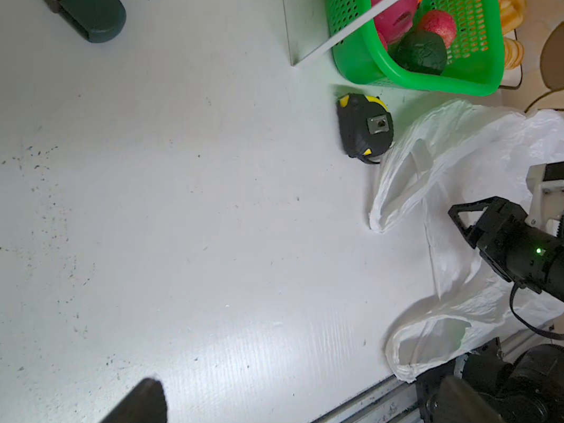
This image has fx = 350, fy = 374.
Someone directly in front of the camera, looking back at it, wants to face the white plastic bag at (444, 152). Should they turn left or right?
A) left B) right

A)

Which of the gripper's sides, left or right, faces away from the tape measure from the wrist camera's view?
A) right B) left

B)

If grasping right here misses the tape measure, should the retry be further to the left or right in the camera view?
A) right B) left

A)

